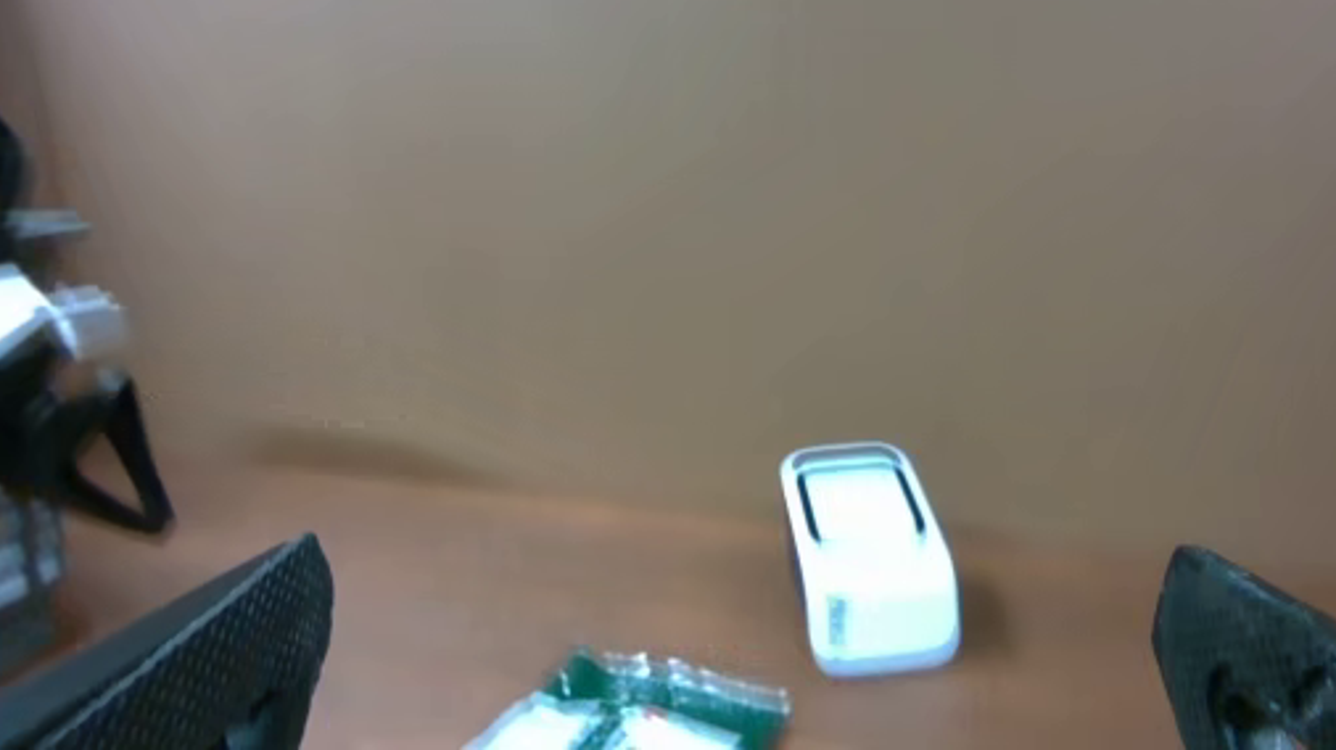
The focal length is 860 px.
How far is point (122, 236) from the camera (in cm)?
88.7
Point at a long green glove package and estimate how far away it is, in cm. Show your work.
Pixel: (621, 701)
Edges: (526, 699), (785, 699)
Apparent size = 785 − 526 = 259 px
Real size ≈ 14.6 cm
Depth = focal length × real size / apparent size = 860 × 14.6 / 259 = 48.5 cm
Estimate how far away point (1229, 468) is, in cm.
57.0
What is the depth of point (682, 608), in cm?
57.1
